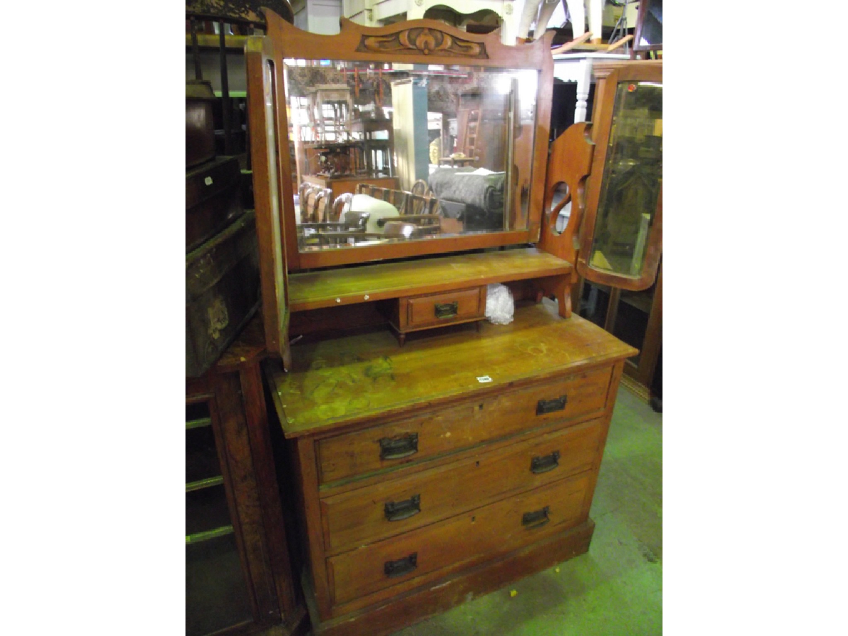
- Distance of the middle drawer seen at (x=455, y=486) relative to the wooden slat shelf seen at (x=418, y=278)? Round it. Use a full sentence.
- The estimated distance from the middle drawer seen at (x=455, y=486) to the wooden slat shelf seen at (x=418, y=278) is 2 ft.
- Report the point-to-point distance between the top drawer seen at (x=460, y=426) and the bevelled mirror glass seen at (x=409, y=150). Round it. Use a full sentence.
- The real-world distance between the top drawer seen at (x=460, y=426) and the bevelled mirror glass seen at (x=409, y=150) is approximately 3 ft.
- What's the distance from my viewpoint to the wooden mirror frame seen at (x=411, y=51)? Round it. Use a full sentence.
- The wooden mirror frame seen at (x=411, y=51) sits 5 ft from the camera.
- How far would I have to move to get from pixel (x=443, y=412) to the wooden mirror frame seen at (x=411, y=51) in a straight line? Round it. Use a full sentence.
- In the real scene, pixel (x=443, y=412) and the wooden mirror frame seen at (x=411, y=51) are separated by 3 ft, point to point.
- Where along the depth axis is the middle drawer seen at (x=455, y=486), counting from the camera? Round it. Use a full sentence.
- Seen from the camera, the middle drawer seen at (x=455, y=486) lies at a depth of 5 ft.
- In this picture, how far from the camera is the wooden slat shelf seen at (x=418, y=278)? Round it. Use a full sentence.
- In this image, the depth of the wooden slat shelf seen at (x=418, y=278) is roughly 5 ft.
